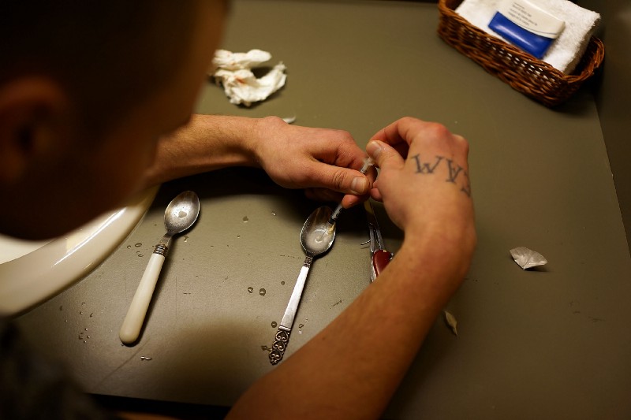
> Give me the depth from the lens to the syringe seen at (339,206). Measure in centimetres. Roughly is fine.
45 centimetres from the camera.
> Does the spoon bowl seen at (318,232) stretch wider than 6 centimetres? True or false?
false
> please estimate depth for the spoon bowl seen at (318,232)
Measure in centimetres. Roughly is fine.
Somewhere near 45 centimetres.
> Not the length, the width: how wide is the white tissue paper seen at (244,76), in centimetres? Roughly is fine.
I'd put it at 6 centimetres.
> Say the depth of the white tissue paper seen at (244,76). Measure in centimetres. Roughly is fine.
Approximately 55 centimetres.
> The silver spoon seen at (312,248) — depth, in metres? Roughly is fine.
It's about 0.44 metres away.
